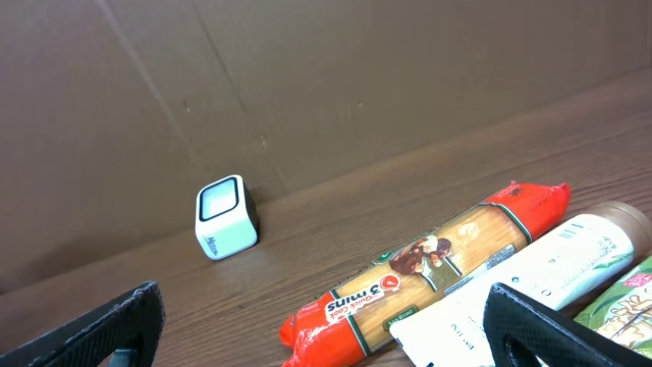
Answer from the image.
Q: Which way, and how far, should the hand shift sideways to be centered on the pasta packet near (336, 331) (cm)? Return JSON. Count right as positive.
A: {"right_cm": 1.1}
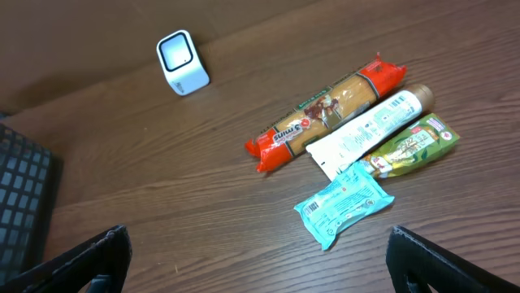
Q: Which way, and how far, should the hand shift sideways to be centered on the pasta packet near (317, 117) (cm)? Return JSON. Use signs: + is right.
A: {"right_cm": 10.3}
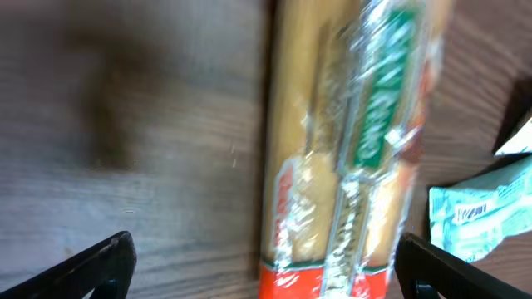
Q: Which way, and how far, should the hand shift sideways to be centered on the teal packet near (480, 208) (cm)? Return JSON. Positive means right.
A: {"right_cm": 17.2}
